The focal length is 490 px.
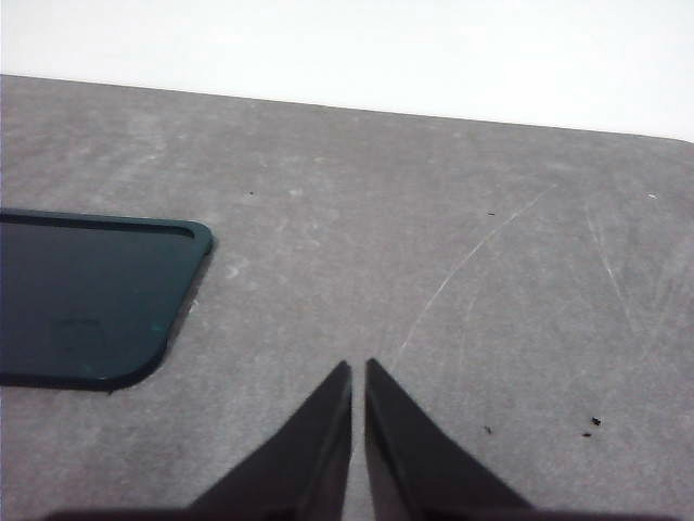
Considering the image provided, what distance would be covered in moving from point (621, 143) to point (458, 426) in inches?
22.92

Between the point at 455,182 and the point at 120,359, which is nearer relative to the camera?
the point at 120,359

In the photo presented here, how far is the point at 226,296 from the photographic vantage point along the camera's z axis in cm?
32.4

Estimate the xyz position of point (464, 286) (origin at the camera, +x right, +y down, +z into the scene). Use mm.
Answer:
(80, 20, 360)

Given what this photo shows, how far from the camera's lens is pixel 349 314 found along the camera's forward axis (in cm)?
32.2

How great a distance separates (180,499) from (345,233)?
0.790 feet

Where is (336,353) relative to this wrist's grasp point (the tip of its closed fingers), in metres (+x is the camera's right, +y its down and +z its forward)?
(-0.012, 0.026, 0.167)

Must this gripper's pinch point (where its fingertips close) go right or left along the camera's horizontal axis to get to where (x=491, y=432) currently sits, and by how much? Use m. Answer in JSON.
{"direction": "right", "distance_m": 0.069}

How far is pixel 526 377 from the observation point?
0.289 metres

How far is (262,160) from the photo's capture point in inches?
20.28

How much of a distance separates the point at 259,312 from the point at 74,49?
0.554 m

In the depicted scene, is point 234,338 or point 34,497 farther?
point 234,338

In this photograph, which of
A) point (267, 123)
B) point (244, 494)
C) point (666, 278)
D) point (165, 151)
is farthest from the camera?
point (267, 123)

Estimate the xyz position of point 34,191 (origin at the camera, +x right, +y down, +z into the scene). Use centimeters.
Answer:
(-27.0, -5.7, 41.3)

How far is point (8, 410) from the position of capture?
23.6cm

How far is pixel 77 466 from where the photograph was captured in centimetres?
21.7

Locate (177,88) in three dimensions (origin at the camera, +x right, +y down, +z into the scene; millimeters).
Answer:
(-246, -236, 678)

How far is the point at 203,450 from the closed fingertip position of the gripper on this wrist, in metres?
0.142

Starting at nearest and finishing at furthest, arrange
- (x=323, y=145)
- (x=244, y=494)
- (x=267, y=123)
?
(x=244, y=494), (x=323, y=145), (x=267, y=123)

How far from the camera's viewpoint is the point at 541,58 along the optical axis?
2.129 feet

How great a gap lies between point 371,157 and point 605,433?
0.375 meters

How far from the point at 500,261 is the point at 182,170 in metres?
0.307

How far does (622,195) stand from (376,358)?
384mm

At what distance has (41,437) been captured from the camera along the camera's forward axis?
226mm

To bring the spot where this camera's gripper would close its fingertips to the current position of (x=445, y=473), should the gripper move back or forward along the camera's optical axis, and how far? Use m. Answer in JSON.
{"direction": "back", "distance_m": 0.049}

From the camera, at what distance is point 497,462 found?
9.41 inches

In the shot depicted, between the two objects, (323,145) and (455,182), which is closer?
(455,182)
